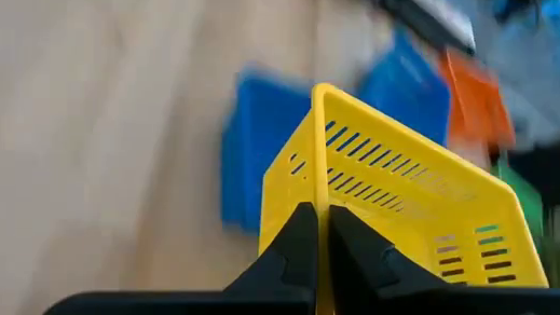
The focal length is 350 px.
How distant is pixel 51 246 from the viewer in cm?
20.2

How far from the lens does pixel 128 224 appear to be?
0.229 m

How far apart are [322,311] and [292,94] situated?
21.8 cm

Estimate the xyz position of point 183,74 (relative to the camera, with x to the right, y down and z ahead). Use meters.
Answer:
(-0.079, -0.068, 0.291)

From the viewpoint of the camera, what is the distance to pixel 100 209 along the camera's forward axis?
0.223m

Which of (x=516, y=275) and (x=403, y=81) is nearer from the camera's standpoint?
(x=516, y=275)

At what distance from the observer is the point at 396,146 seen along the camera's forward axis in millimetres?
163

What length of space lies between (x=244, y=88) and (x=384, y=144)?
5.24 inches

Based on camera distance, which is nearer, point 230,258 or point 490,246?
point 490,246

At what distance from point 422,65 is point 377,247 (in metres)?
0.426

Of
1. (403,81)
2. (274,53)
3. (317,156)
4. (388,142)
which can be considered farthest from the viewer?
(403,81)

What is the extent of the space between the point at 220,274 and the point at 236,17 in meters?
0.242

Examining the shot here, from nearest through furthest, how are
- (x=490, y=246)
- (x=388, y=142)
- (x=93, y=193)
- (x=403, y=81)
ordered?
(x=388, y=142) < (x=490, y=246) < (x=93, y=193) < (x=403, y=81)

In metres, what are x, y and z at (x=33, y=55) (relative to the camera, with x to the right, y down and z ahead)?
(-0.161, -0.067, 0.231)

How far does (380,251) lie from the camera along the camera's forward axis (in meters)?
0.072

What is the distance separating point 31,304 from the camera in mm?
189

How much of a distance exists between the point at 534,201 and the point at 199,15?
1.621ft

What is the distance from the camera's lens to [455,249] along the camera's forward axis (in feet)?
0.652

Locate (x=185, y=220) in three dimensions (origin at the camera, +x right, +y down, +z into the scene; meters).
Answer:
(-0.067, 0.045, 0.251)

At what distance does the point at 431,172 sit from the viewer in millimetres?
178

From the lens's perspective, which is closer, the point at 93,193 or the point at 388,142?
the point at 388,142

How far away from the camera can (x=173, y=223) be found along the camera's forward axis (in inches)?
9.68

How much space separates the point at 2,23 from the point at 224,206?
18.8 cm
